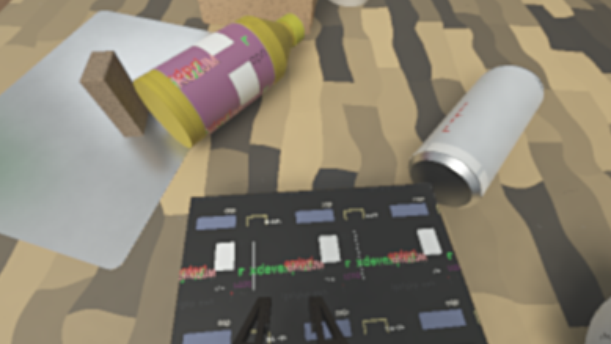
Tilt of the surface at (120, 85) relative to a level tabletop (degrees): 90
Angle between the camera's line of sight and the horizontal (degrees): 61
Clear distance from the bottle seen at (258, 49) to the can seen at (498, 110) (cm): 14
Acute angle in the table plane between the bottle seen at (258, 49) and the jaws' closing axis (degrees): 48
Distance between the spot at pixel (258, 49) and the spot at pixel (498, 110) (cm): 19
